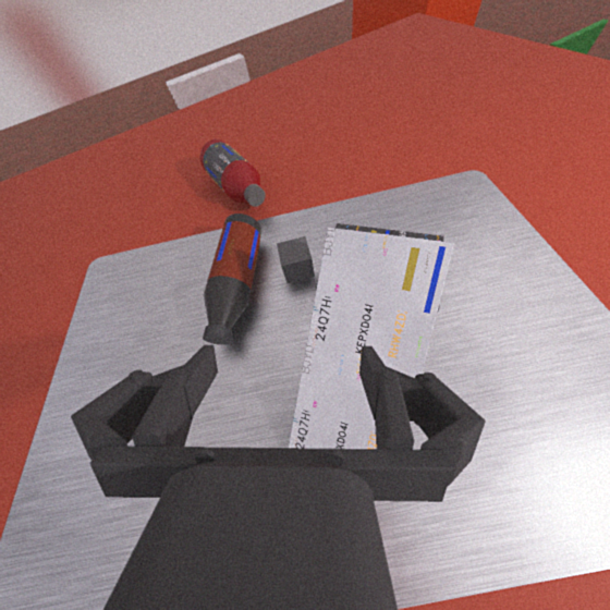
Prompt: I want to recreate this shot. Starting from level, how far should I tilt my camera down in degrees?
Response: 61°

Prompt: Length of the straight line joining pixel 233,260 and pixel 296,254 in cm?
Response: 8cm

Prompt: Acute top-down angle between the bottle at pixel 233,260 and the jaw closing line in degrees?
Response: 87°

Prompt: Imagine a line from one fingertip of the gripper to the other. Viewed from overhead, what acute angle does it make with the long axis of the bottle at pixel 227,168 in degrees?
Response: 54°

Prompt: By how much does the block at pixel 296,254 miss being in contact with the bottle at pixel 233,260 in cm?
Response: 3cm

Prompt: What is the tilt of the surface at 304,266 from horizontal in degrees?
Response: 89°

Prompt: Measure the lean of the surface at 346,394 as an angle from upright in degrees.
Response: 56°

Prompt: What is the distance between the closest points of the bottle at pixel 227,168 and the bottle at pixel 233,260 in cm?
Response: 5cm

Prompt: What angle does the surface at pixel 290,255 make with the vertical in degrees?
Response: 90°

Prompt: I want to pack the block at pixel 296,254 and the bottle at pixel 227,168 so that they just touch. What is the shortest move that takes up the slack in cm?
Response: 11cm

